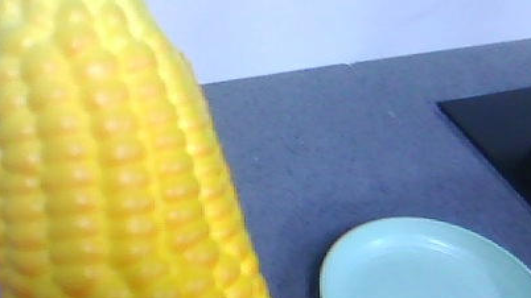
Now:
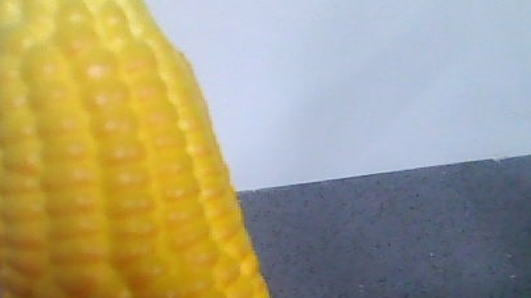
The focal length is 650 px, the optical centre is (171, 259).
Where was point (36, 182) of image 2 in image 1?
moved
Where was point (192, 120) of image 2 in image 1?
moved
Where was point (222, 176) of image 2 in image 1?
moved
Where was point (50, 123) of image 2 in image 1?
moved
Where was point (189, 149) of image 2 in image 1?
moved
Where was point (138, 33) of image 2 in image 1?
moved
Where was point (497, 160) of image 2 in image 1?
[350, 64]
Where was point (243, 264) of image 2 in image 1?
moved
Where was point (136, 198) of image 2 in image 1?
moved
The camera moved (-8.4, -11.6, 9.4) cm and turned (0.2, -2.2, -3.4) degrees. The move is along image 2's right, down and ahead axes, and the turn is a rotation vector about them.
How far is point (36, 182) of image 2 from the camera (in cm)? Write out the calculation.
Match in image 1: it moved, so can't triangulate
Depth by eye ≈ 9.0 cm
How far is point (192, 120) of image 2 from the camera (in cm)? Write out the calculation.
Match in image 1: it moved, so can't triangulate
Depth by eye ≈ 9.7 cm
